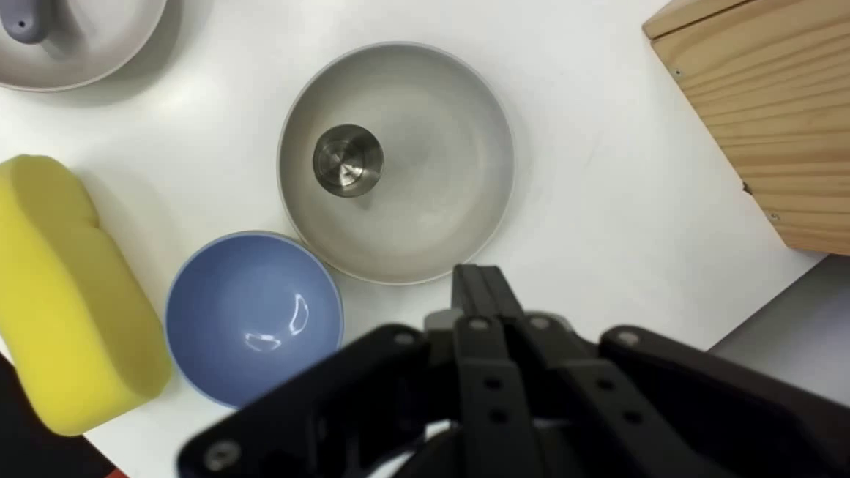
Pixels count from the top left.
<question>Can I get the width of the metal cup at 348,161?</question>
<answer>around 0.060 m</answer>
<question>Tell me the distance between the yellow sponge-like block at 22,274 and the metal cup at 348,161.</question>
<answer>around 0.260 m</answer>
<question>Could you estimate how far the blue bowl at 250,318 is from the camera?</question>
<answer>around 0.513 m</answer>
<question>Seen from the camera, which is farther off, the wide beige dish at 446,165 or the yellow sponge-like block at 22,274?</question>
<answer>the wide beige dish</answer>
